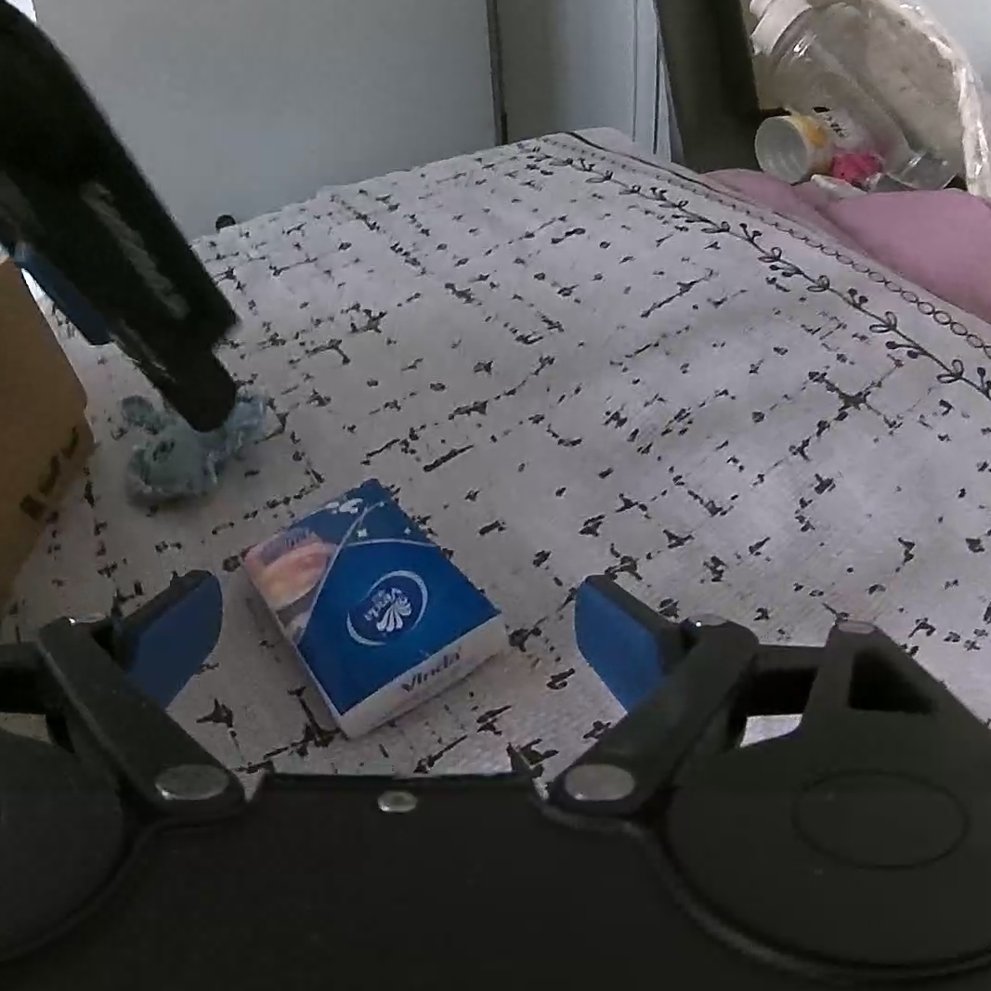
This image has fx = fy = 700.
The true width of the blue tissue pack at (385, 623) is 5.0 cm.
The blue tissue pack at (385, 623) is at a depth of 18.2 cm.
